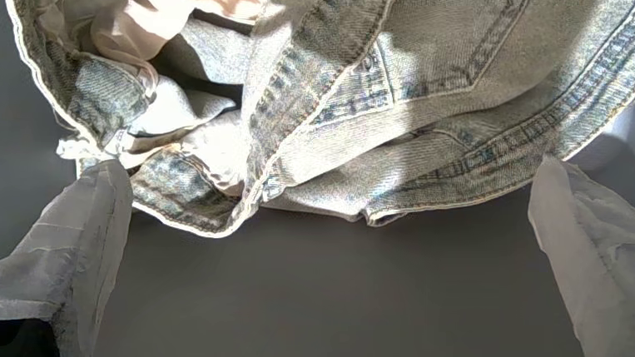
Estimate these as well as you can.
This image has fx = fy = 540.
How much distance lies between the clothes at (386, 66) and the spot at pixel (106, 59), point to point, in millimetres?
144 mm
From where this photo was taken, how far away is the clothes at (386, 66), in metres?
0.293 m
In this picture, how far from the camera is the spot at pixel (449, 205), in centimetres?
28.2 cm
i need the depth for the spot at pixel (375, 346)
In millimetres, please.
228 mm
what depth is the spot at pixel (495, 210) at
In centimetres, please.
30.3 cm
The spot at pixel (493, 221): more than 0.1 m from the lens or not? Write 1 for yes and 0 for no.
1
